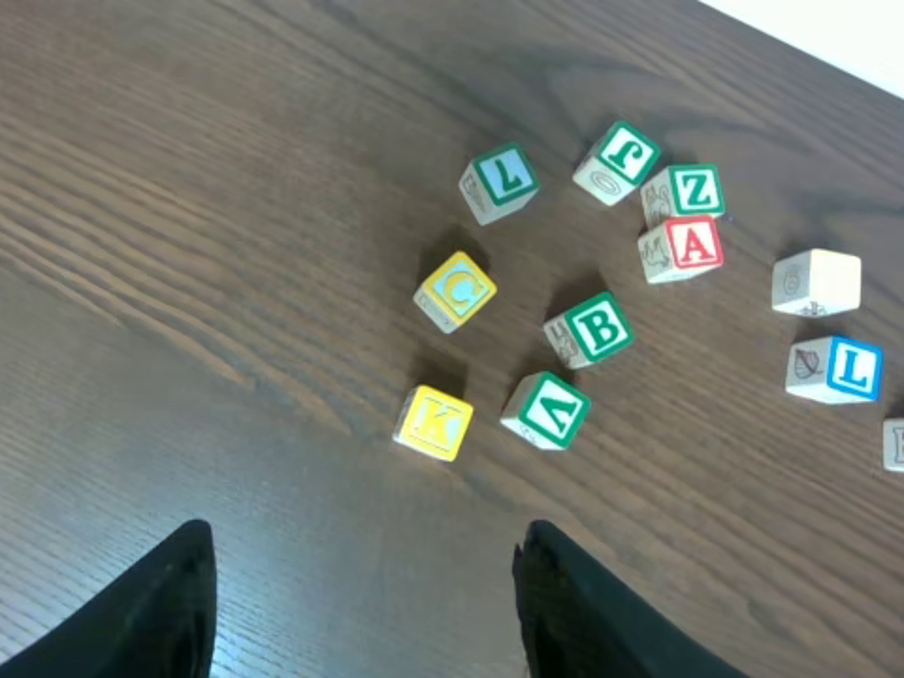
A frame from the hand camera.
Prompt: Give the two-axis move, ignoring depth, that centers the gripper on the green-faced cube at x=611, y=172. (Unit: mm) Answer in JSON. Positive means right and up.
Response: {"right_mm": 139, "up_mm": 6}

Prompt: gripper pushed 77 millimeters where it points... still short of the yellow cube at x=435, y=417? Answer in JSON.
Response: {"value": true}

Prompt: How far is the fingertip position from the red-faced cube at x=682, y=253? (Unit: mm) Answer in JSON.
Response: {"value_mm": 308}

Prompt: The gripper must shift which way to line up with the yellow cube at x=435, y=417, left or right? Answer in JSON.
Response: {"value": "right"}

